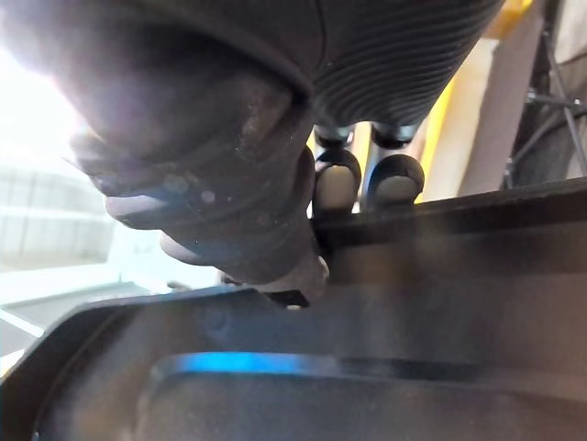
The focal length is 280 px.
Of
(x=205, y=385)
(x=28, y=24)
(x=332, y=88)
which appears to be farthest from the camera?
(x=205, y=385)

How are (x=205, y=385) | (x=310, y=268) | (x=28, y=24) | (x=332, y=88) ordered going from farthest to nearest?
(x=205, y=385) > (x=310, y=268) > (x=332, y=88) > (x=28, y=24)

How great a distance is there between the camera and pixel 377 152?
117 mm

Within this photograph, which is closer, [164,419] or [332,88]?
[332,88]

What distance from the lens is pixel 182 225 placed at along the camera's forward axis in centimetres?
6.3

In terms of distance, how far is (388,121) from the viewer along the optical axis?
0.091m

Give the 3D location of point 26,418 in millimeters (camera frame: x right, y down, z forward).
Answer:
(-159, 114, 162)

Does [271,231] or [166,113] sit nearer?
[166,113]

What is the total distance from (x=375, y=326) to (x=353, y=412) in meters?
0.036

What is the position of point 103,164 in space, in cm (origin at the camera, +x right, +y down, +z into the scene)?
(-3.3, -1.2, 5.0)

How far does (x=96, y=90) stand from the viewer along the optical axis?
0.041 metres

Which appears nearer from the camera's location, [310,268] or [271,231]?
[271,231]

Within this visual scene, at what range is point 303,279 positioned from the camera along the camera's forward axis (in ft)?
0.322

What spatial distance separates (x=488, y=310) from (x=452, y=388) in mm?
34

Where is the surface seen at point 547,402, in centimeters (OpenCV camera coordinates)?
(9.5, 6.2, 9.7)

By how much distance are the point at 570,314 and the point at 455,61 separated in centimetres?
10.8

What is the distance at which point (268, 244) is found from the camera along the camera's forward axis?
0.075 metres

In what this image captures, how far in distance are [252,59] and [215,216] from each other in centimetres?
3.2

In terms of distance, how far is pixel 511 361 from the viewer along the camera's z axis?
0.344 ft

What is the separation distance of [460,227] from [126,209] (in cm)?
12.4

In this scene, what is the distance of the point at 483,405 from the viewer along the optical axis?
0.102 meters

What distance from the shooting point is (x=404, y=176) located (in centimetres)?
11.1

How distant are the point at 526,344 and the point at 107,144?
14.8 cm
